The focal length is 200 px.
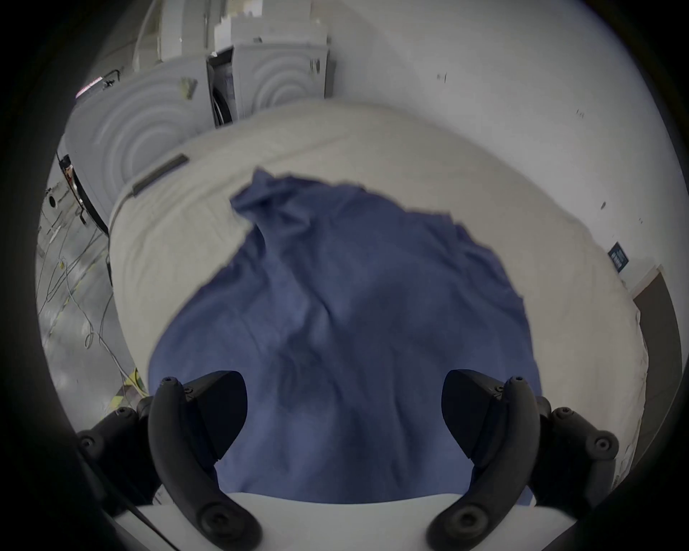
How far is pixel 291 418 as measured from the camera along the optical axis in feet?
0.40

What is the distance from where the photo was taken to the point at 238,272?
0.18 meters

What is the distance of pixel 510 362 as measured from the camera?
154 mm

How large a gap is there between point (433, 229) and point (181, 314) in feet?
0.96

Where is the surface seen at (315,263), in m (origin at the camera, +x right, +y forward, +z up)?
(-0.029, 0.196, 0.013)

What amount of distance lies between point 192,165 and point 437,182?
1.673ft

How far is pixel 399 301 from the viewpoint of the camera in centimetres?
18.4

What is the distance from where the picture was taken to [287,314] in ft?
0.55

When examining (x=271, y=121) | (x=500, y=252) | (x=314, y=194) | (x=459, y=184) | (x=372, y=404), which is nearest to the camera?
(x=372, y=404)

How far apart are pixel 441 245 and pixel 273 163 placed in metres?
0.30

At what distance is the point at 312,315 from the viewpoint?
0.551ft

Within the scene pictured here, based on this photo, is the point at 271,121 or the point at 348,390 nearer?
the point at 348,390

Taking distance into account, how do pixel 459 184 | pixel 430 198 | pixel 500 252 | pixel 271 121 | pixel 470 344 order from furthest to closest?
1. pixel 271 121
2. pixel 459 184
3. pixel 430 198
4. pixel 500 252
5. pixel 470 344

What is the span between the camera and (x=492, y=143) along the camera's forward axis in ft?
2.10

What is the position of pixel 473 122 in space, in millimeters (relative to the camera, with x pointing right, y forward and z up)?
(592, 634, 713)

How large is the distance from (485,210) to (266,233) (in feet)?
1.16

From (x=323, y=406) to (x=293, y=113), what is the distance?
2.525 feet

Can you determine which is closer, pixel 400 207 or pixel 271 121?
pixel 400 207

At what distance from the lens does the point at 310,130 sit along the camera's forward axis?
1.373 feet

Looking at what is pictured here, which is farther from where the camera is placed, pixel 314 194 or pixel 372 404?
pixel 314 194

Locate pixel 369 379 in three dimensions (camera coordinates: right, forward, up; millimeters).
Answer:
(19, 143, -80)

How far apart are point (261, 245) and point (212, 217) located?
0.354 ft

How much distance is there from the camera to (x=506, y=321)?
6.89 inches
